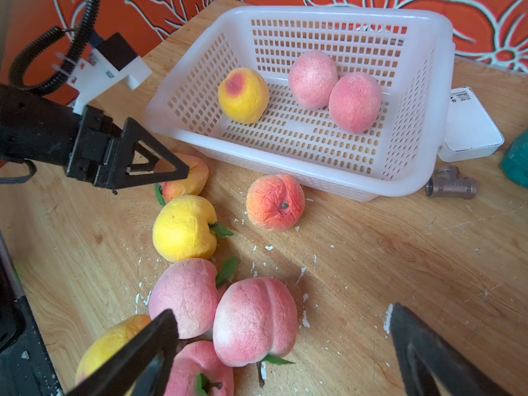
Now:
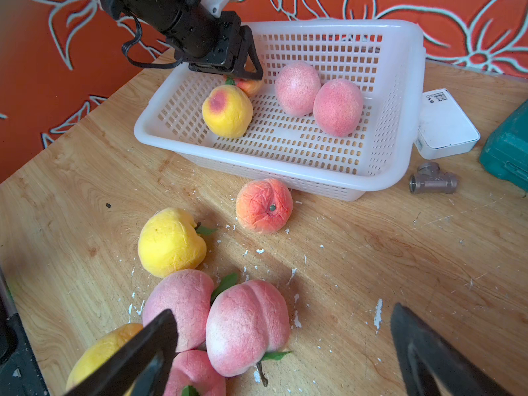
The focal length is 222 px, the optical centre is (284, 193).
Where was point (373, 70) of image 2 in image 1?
[393, 64]
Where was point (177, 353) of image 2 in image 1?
[185, 343]
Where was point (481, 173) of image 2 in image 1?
[502, 179]
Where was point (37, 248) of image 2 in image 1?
[44, 232]
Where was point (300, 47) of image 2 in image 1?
[318, 35]
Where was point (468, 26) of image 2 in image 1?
[498, 20]
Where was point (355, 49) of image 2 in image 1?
[376, 40]
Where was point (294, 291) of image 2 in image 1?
[303, 291]
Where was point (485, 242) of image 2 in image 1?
[503, 252]
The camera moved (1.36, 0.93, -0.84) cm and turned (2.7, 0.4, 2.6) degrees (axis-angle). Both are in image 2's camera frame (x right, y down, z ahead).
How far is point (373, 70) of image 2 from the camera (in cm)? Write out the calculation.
Match in image 1: (393, 64)
Lens distortion: small, but non-square pixels can throw off triangulation
Depth by eye ≈ 35.8 cm
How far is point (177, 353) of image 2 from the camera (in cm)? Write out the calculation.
Match in image 1: (185, 343)
Lens distortion: small, but non-square pixels can throw off triangulation
Depth by eye ≈ 21.9 cm
